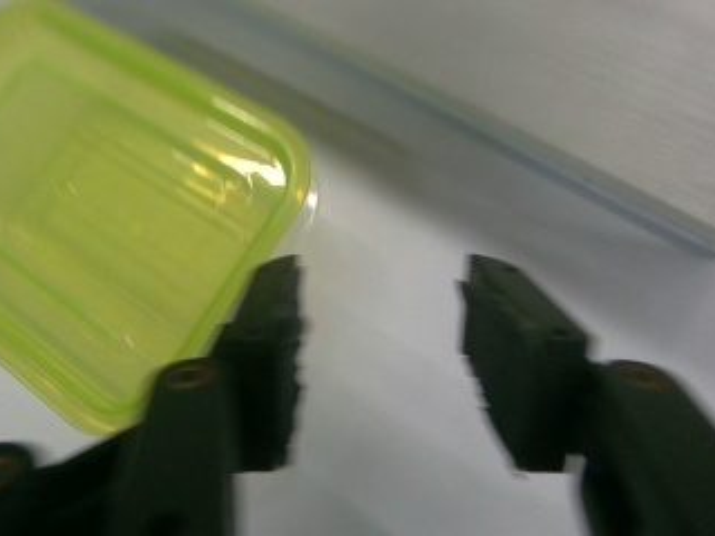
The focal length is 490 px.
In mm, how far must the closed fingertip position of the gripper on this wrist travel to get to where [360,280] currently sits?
79

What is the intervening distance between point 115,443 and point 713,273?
19.5cm

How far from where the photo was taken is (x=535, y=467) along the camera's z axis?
7.9cm

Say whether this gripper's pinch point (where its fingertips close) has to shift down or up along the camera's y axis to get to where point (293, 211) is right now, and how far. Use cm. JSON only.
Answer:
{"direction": "up", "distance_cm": 3.0}

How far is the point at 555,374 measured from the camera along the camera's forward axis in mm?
74

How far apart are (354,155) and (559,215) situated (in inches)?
3.32

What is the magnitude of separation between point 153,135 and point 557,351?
201 mm

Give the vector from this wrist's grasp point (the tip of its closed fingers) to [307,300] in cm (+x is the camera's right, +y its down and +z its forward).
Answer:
(-2.5, 0.6, 7.9)

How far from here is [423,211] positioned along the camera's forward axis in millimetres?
194

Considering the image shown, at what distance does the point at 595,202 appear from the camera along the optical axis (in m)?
0.186

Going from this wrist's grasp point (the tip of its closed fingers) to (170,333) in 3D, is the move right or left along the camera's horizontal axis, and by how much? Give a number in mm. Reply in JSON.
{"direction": "left", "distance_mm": 81}

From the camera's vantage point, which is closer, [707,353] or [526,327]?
[526,327]

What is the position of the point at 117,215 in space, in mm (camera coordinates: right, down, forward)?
(-105, -23, 209)

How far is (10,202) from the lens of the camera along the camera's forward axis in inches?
8.53

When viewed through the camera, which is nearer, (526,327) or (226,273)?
(526,327)

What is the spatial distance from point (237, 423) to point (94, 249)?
0.167 meters

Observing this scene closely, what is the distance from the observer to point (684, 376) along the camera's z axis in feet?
0.557

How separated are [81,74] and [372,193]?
153 mm

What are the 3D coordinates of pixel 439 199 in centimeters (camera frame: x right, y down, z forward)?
(3.2, -2.7, 19.4)

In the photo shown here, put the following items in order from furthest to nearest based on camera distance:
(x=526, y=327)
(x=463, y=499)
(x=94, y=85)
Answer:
(x=94, y=85) > (x=463, y=499) > (x=526, y=327)

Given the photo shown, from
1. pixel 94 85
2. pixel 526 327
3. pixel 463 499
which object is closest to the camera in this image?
pixel 526 327

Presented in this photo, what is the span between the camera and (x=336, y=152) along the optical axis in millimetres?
204

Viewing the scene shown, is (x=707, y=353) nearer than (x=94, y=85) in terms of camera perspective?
Yes

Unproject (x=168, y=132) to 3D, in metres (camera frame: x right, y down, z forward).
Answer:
(-0.085, -0.061, 0.215)

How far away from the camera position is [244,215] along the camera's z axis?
0.204 meters

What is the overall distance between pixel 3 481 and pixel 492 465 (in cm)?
15.3

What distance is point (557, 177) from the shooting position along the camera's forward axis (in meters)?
0.190
